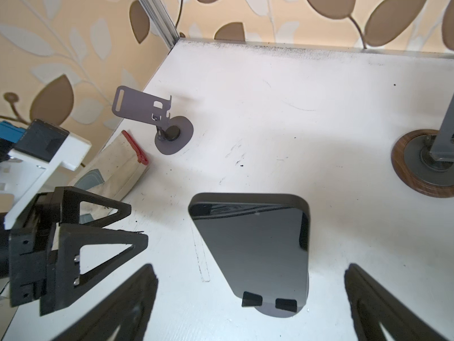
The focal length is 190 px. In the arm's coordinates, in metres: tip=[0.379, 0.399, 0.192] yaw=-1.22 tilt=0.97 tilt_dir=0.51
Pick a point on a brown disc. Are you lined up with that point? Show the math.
Brown disc: pixel (435, 191)
Where the gripper would land if it went straight down: (266, 274)
Offset right in the image: about 0.207 m
Offset up in the image: about 0.087 m
Image right, in the arm's axes = (cos(yaw), sin(yaw)) = (cos(-1.22), sin(-1.22)) = (0.344, -0.939)
Image up, in the arm's axes = (-sin(yaw), cos(yaw)) = (0.939, 0.344)
Move = offset right * image right + offset up * image up = 0.207 * (0.344, -0.939) + 0.087 * (0.939, 0.344) = (0.153, -0.164) m
Target = tip + move = (0.379, 0.399) + (0.153, -0.164) = (0.532, 0.235) m
Length of the move = sqrt(0.153^2 + (-0.164)^2) = 0.224 m
Lined up (within 0.02 m)? 0.224 >= 0.02, so no
